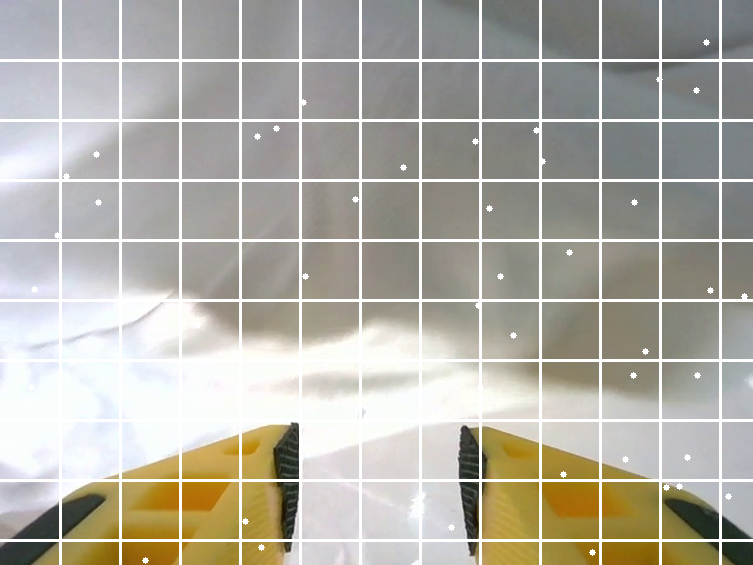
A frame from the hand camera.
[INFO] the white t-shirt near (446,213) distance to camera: 85 mm
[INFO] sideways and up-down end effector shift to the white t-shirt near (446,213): 12 mm right, 45 mm up
